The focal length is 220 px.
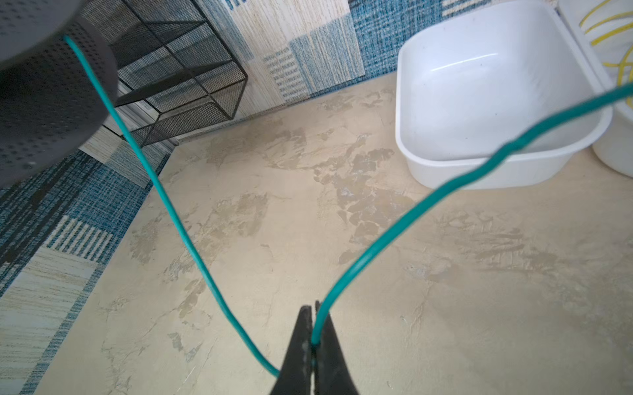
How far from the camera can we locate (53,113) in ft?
0.512

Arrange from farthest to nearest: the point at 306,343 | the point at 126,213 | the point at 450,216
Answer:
the point at 126,213 → the point at 450,216 → the point at 306,343

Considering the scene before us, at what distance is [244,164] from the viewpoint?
47.5cm

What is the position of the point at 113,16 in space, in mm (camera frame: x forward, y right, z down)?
(457, -411, -344)

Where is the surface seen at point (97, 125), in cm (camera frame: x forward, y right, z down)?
(17.3, -16.9, -5.1)

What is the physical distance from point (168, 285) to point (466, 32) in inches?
23.59

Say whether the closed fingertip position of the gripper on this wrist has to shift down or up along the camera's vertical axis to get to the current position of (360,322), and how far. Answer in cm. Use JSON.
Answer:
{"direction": "down", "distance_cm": 7.5}

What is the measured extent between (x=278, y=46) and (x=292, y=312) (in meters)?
0.461

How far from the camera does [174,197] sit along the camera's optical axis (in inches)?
20.96

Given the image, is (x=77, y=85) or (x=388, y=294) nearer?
(x=77, y=85)

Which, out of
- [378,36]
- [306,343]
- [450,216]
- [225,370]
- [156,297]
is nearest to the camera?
[306,343]

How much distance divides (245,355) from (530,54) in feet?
1.625

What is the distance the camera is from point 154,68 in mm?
537

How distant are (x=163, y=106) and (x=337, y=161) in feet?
1.790

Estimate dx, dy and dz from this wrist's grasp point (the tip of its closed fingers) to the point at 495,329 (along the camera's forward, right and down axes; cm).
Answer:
(9.4, 15.5, 5.7)

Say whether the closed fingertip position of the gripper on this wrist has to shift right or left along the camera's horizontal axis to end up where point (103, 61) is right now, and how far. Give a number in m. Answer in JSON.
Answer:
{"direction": "left", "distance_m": 0.165}

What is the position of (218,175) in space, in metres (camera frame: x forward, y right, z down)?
(0.497, -0.211, -0.040)

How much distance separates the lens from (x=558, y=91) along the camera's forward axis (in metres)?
0.229

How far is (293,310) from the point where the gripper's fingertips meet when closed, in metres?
0.195

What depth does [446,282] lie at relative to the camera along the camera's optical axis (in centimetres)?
22.0

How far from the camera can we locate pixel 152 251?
461 millimetres

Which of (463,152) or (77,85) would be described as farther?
(463,152)

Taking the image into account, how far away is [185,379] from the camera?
0.939ft

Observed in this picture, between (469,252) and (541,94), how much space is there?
201 mm

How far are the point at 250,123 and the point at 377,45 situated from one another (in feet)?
1.065

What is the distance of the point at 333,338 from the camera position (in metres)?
0.074

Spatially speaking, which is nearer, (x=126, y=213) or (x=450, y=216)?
(x=450, y=216)
